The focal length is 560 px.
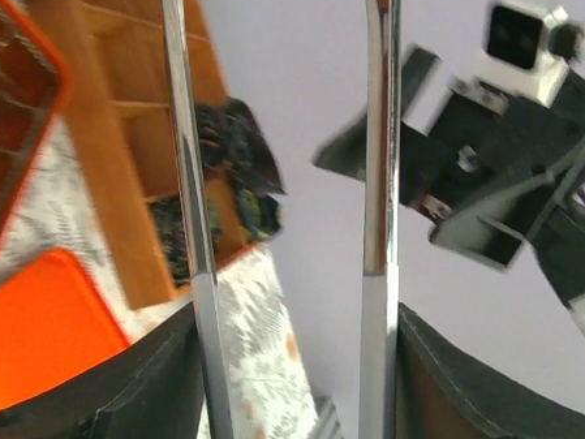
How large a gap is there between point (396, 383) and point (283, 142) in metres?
0.774

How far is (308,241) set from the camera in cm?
88.6

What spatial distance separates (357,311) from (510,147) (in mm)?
564

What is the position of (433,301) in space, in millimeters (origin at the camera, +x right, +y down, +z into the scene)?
(214, 125, 843)

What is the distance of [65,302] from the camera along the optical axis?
1.397 ft

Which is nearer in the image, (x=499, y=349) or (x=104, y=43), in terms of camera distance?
(x=104, y=43)

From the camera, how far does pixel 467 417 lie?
75 millimetres

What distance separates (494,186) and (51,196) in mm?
332

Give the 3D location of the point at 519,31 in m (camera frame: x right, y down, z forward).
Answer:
(0.144, -0.119, 0.354)

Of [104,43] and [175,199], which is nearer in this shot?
[175,199]

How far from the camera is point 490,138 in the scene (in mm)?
364

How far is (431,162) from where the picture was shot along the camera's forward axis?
38.4 centimetres

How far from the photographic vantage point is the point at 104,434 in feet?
0.233

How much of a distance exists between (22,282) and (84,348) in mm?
72

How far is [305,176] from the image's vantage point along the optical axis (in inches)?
34.41

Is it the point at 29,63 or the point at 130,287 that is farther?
the point at 130,287

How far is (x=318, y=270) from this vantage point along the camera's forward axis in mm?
886

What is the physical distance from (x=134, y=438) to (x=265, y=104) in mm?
822

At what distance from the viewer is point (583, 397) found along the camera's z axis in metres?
0.794

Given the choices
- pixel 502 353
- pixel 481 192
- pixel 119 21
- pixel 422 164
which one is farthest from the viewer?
pixel 502 353

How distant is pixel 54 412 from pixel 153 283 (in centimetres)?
41.9

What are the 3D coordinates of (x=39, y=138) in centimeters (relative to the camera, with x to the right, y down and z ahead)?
(-16.5, -5.3, 37.1)

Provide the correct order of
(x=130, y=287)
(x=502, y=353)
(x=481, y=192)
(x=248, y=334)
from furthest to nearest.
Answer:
(x=502, y=353)
(x=248, y=334)
(x=130, y=287)
(x=481, y=192)
